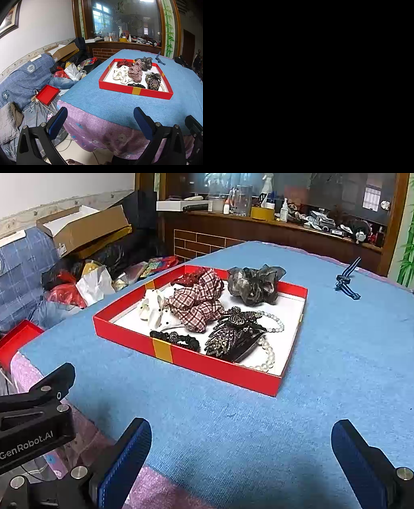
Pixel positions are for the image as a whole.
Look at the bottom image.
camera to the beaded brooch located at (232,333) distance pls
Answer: The depth at the beaded brooch located at (232,333) is 0.275 meters.
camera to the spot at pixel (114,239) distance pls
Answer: The depth at the spot at pixel (114,239) is 1.118 meters.
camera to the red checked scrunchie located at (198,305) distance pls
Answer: The depth at the red checked scrunchie located at (198,305) is 0.333 meters.
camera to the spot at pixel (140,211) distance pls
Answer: The depth at the spot at pixel (140,211) is 1.305 meters.
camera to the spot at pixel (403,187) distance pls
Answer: The depth at the spot at pixel (403,187) is 0.584 meters.
